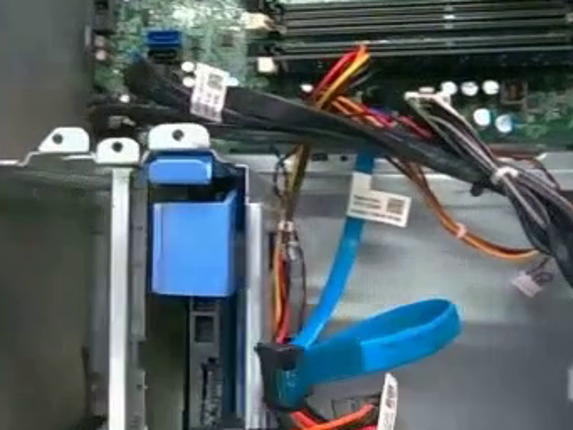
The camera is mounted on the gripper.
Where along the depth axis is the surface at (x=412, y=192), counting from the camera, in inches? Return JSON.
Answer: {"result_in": 13.2}
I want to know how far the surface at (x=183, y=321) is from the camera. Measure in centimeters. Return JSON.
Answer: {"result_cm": 18.9}
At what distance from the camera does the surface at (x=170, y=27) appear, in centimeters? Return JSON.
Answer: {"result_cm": 32.7}
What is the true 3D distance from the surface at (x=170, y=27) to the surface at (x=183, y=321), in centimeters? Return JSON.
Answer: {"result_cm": 18.8}
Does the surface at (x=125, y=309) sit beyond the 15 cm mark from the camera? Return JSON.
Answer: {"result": true}
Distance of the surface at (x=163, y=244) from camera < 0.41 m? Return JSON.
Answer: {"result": true}
